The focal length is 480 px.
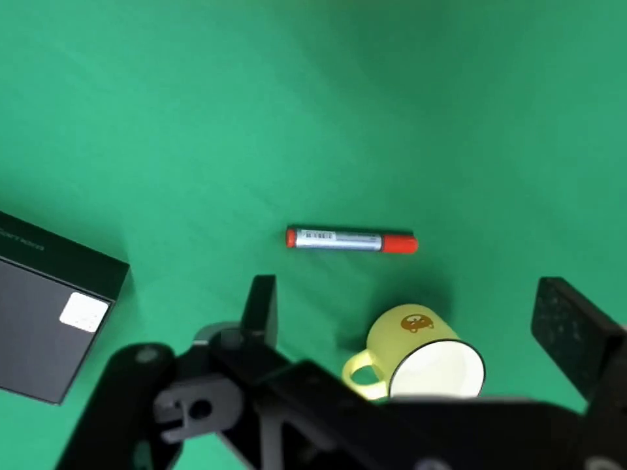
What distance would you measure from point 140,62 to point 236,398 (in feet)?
1.091

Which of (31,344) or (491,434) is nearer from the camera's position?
(491,434)

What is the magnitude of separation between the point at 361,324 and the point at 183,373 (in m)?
0.398

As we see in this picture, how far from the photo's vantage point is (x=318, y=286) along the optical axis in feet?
1.544

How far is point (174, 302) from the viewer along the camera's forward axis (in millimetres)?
445

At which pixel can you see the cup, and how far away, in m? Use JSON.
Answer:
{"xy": [407, 336], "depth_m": 0.434}

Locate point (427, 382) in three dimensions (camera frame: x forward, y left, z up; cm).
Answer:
(44.3, -10.6, -13.8)

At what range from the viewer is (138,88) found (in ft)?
1.246

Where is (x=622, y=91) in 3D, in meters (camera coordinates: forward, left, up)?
(0.473, -0.306, 0.143)

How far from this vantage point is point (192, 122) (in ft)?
1.301

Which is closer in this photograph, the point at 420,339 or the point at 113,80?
the point at 113,80

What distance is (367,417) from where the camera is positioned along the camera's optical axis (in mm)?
82

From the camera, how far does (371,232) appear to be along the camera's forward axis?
0.464 m

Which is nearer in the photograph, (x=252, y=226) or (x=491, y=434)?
(x=491, y=434)

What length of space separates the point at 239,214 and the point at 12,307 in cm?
18.5

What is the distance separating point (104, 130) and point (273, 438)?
35.1 cm

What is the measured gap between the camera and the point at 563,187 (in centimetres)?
49.4

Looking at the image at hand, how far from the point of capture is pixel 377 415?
8.2 centimetres
